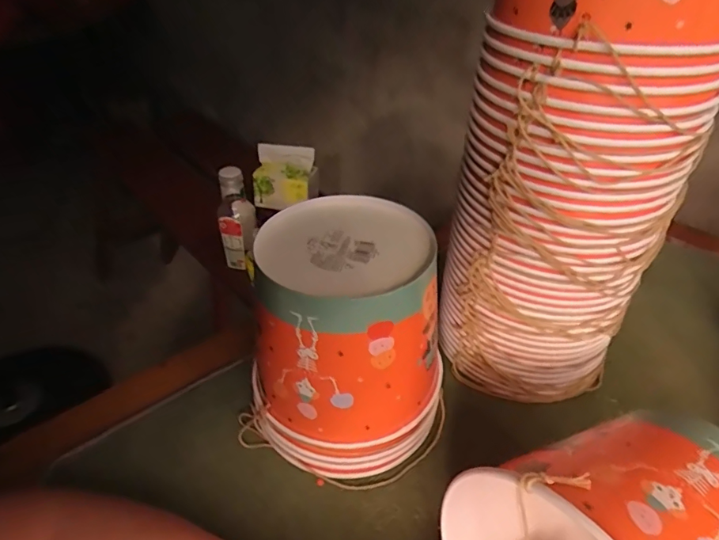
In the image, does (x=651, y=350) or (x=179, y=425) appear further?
(x=651, y=350)

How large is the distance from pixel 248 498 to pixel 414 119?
1025 millimetres

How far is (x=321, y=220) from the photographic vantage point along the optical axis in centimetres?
36.8

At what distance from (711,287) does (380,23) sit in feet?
2.72

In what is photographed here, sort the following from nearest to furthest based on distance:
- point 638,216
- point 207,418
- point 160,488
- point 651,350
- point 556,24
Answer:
point 556,24
point 638,216
point 160,488
point 207,418
point 651,350

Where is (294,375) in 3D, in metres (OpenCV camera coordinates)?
(-0.046, 0.075, 0.339)

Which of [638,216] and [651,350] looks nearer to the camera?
[638,216]

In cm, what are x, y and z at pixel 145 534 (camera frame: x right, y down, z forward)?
(-13.2, 16.3, 29.3)

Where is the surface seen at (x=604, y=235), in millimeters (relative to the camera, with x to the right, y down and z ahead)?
(174, -24, 337)

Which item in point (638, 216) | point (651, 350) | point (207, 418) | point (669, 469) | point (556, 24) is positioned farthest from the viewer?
point (651, 350)

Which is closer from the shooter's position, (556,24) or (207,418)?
(556,24)

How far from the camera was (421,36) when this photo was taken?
3.455ft

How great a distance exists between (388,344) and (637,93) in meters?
0.21

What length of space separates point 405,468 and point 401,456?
11 millimetres

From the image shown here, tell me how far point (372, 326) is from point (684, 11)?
24.6 centimetres

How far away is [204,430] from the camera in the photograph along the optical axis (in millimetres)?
404

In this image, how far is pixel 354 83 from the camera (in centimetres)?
113.5

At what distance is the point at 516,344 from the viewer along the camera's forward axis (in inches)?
16.23

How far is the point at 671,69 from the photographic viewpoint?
27.5 cm

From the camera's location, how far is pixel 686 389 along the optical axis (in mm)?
465

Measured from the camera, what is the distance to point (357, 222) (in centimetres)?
36.8

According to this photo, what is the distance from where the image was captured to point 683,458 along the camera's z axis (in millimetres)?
252

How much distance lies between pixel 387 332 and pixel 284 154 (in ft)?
2.65
